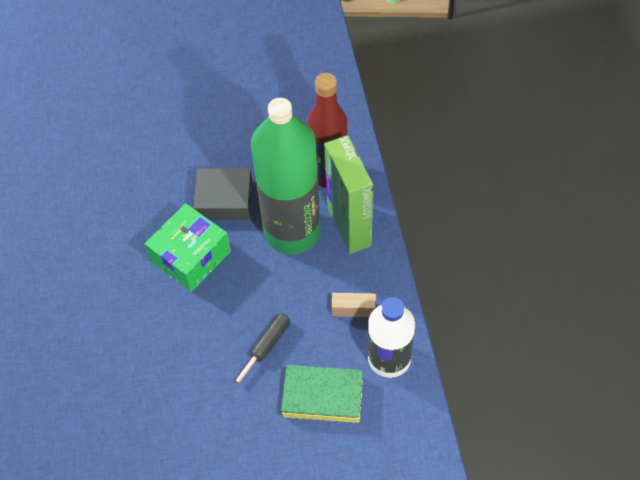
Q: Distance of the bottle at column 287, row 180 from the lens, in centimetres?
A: roughly 146 cm
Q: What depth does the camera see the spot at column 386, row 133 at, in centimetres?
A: roughly 262 cm
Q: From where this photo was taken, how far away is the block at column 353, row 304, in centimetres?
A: roughly 156 cm
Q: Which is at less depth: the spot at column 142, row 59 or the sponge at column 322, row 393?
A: the sponge at column 322, row 393
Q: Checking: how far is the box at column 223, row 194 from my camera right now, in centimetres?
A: roughly 165 cm
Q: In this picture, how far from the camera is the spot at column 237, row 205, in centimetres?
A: roughly 164 cm
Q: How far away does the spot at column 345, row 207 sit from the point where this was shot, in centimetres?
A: roughly 154 cm
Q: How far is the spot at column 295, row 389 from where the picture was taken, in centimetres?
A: roughly 150 cm
